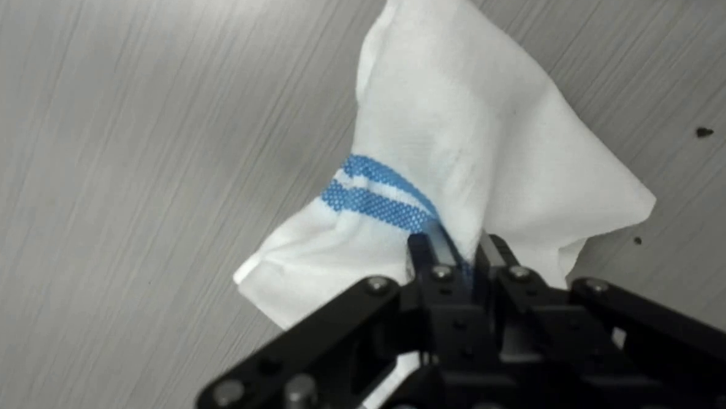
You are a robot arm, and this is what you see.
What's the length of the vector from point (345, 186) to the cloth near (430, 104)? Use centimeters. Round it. Approx. 4 cm.
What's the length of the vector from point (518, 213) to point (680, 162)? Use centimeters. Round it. Approx. 10 cm.
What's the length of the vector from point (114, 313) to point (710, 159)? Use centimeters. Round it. Approx. 33 cm.
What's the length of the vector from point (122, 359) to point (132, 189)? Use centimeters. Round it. Approx. 12 cm.
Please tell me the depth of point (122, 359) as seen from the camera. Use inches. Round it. Approx. 11 in.
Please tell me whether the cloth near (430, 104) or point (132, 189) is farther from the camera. Point (132, 189).
